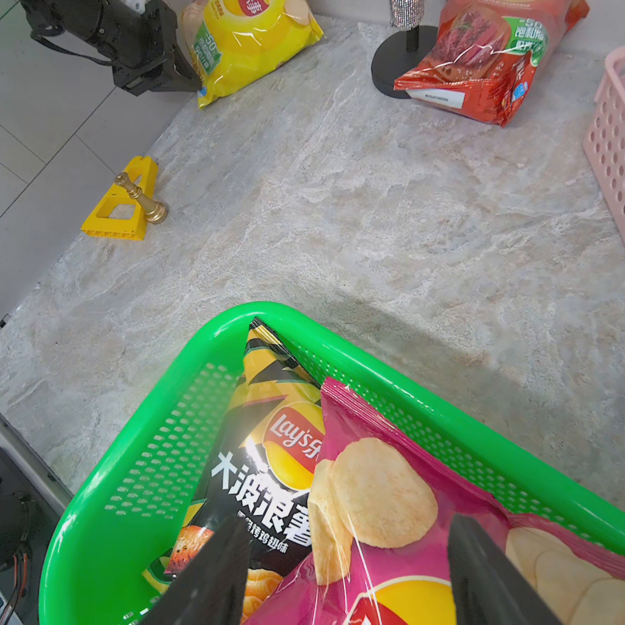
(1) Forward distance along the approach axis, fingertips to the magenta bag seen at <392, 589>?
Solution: Around 32 mm.
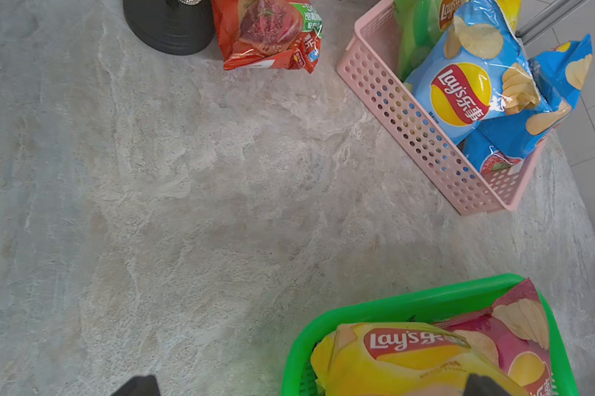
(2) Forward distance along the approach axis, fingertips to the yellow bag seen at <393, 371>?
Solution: Around 100 mm.
